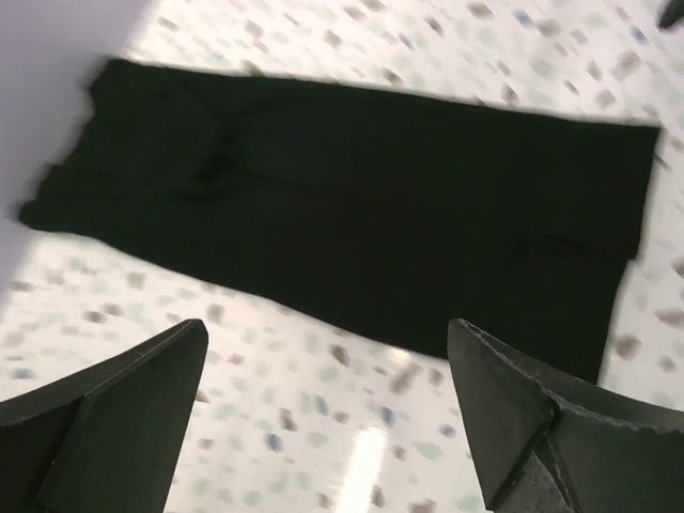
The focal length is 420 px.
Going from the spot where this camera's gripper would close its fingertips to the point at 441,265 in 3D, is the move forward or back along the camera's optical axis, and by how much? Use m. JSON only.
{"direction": "forward", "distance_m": 0.224}

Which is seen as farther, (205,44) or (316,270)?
(205,44)

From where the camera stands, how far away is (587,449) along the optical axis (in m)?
0.065

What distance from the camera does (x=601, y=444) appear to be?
0.201 feet

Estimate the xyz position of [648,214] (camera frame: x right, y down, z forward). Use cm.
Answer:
(24.9, -3.8, 34.3)

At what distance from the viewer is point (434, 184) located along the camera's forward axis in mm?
398

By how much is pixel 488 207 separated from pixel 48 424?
0.363 m

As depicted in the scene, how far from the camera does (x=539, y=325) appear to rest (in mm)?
339

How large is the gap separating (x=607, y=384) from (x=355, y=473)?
8.36 inches

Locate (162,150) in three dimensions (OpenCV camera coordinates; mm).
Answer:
(-222, -131, 495)

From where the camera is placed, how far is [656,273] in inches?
12.93

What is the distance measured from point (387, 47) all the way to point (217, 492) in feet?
1.584

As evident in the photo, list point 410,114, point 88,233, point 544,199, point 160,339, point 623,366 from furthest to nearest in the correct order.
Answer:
point 88,233 > point 410,114 > point 544,199 > point 623,366 > point 160,339

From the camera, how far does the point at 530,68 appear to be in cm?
41.0

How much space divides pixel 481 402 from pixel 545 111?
36.5 cm

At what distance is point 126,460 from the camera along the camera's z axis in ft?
0.308

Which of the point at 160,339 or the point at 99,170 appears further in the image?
the point at 99,170

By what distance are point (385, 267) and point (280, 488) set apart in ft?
0.701

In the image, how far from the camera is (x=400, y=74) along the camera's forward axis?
448 millimetres

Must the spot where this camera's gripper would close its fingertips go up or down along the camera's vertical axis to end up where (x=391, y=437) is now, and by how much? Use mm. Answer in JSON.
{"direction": "down", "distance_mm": 124}

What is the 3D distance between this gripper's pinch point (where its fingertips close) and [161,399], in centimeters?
5.7

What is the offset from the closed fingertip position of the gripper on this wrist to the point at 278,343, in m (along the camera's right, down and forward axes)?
(-0.059, 0.055, 0.247)

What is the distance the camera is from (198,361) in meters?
0.140

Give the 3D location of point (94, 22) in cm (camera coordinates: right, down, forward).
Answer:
(-31.2, -29.0, 50.4)

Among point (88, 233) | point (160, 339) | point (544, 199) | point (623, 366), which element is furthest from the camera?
point (88, 233)

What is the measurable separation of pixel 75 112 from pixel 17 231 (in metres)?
0.160

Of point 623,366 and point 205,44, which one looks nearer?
point 623,366
